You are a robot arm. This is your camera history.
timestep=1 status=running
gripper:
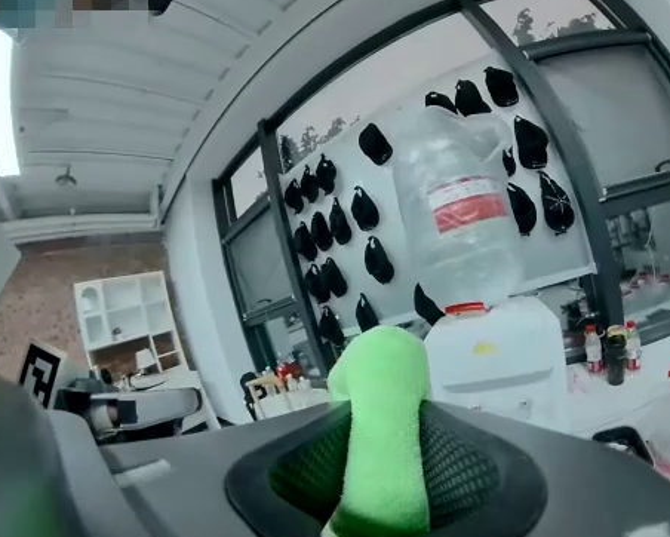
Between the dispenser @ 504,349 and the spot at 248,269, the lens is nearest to the dispenser @ 504,349.
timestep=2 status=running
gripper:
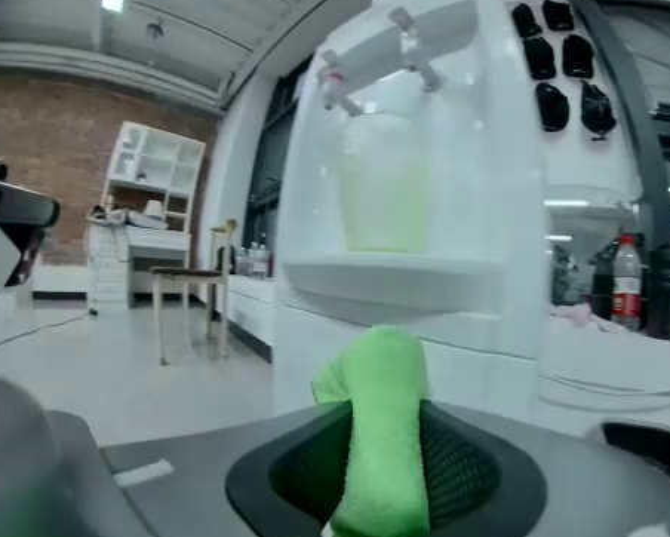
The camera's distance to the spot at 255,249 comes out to 55.0in.
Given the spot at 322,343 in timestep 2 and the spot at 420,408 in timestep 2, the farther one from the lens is the spot at 322,343 in timestep 2.
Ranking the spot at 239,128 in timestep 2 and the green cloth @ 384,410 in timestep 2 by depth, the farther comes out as the spot at 239,128 in timestep 2.
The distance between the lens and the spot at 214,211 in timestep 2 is 84.5in.
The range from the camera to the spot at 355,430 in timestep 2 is 3.3in.
